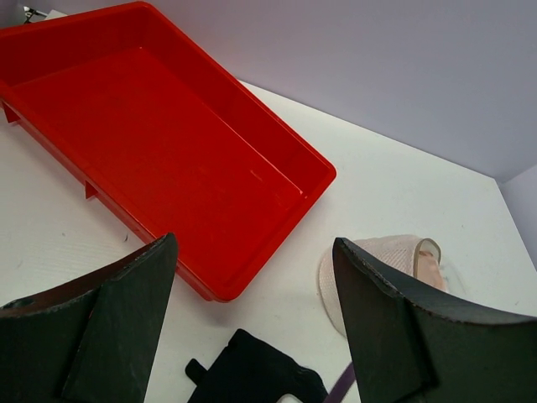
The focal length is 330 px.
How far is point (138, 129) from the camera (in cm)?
50.1
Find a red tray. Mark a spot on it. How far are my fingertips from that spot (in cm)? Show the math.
Where the fingertips would meet: at (254, 242), depth ~ 14.9 cm
Red tray: at (164, 138), depth ~ 51.3 cm
Ahead = object depth - fingertip depth = 51.3 - 14.9 = 36.4 cm
Right of the fingertips ~ -15.4 cm
Down from the fingertips ~ -12.0 cm
Straight-line distance = sqrt(ahead**2 + right**2 + down**2) = sqrt(36.4**2 + (-15.4)**2 + (-12.0)**2) = 41.3 cm
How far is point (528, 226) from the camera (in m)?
0.838
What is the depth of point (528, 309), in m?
0.675
